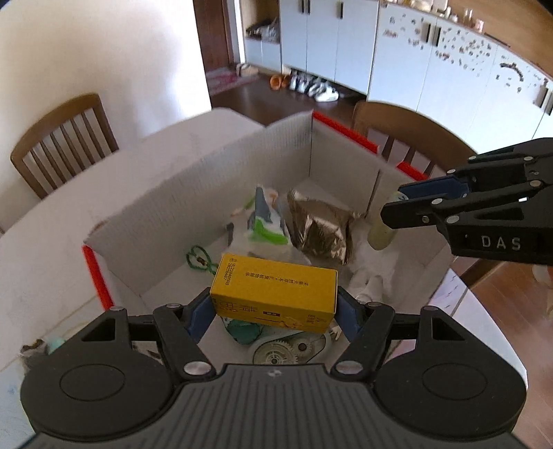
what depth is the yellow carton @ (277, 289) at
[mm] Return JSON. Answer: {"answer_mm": 116}
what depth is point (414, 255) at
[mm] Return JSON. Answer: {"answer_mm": 253}
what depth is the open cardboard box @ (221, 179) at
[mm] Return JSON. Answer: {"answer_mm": 241}
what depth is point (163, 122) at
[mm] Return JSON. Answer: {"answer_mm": 1039}
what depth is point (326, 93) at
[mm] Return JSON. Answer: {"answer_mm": 2001}
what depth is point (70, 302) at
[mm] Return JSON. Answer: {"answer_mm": 250}
